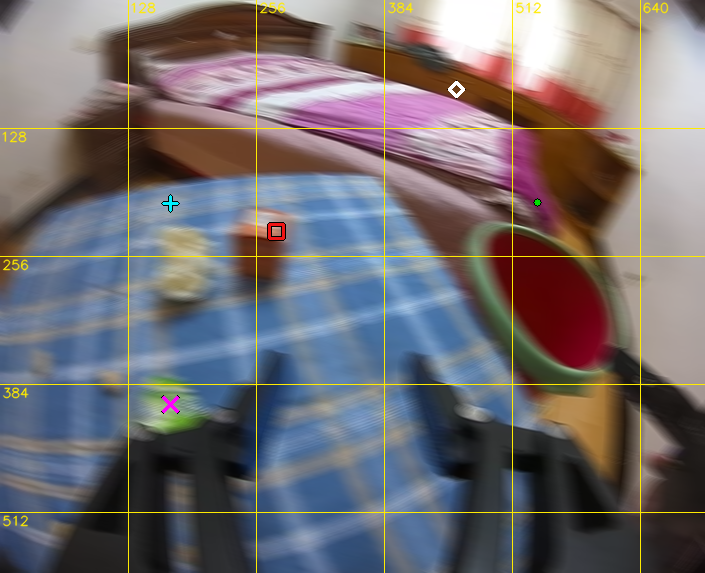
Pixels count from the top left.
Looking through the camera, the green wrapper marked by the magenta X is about 15 cm away.
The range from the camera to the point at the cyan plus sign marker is 31 cm.
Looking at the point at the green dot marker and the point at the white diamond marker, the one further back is the point at the white diamond marker.
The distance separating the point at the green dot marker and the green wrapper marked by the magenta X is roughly 80 cm.
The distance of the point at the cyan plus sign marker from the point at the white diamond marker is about 301 cm.
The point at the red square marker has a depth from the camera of 23 cm.
